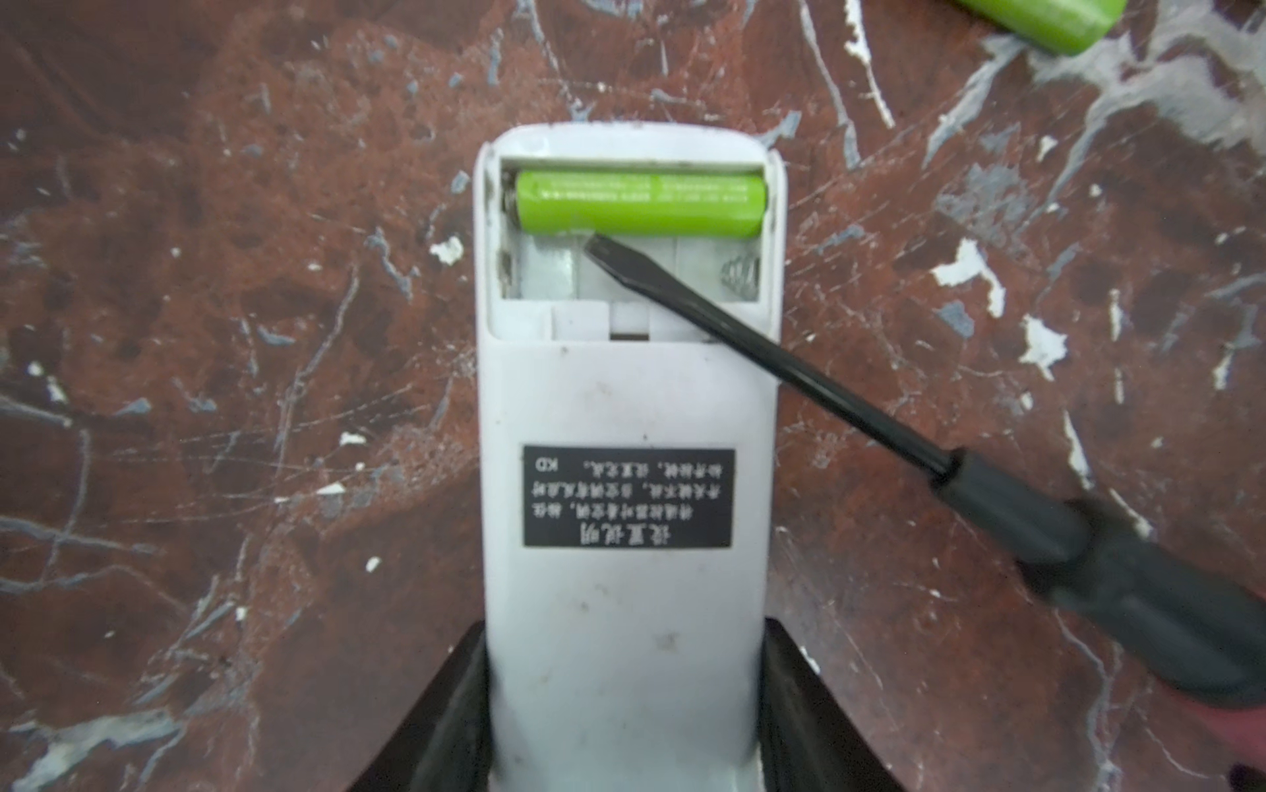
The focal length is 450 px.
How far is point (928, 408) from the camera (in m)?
0.096
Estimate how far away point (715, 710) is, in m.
0.082
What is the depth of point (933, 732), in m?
0.103
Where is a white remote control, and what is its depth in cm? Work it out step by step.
Pixel: (626, 426)
Endpoints: (480, 457), (773, 457)
Apparent size = 773 - 480 = 293 px
True size ≈ 5.2 cm
Distance from the camera = focal length * true size / apparent size = 450 * 5.2 / 293 = 8.0 cm
